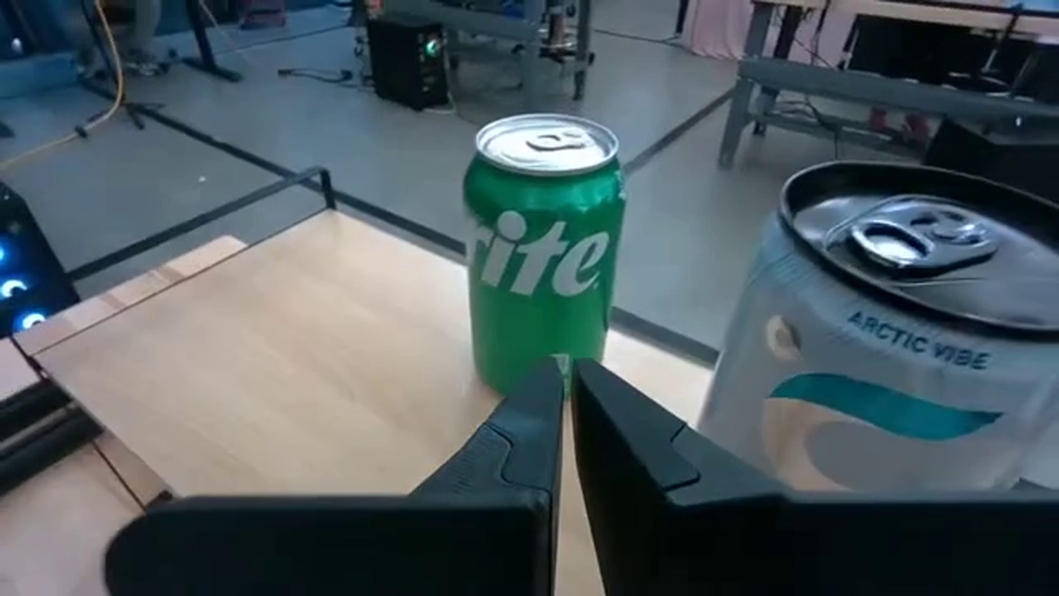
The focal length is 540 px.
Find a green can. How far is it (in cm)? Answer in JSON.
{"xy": [541, 182], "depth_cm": 18.8}
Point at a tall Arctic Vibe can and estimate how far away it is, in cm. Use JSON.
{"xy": [884, 391], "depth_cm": 7.7}
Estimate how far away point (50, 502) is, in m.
0.37
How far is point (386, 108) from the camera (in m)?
3.23
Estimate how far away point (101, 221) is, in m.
2.22
